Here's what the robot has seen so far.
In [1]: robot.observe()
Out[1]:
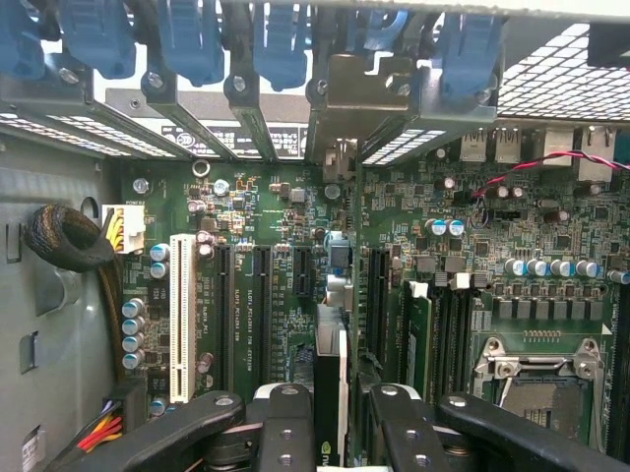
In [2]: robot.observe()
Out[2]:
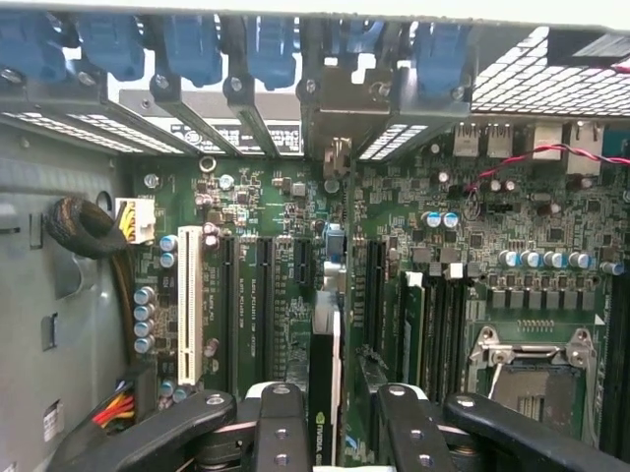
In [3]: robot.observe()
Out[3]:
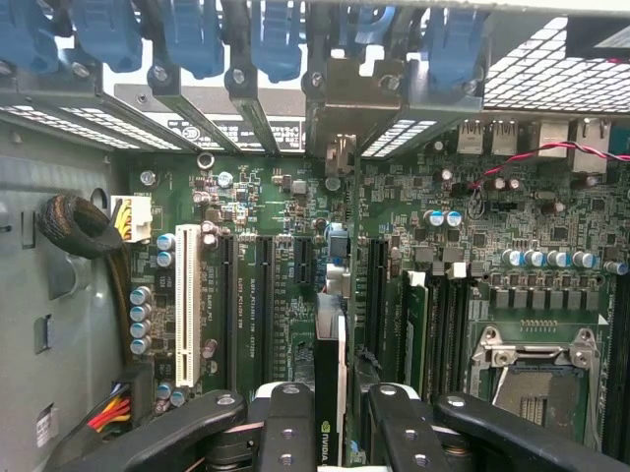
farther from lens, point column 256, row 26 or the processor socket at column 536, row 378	the processor socket at column 536, row 378
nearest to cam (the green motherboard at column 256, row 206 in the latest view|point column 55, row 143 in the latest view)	point column 55, row 143 in the latest view
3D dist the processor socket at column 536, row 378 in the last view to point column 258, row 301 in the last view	16.6 centimetres
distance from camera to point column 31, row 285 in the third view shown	14.7 centimetres
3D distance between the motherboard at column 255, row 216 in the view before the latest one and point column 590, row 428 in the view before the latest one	23.5 centimetres
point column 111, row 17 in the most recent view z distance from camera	8.6 centimetres
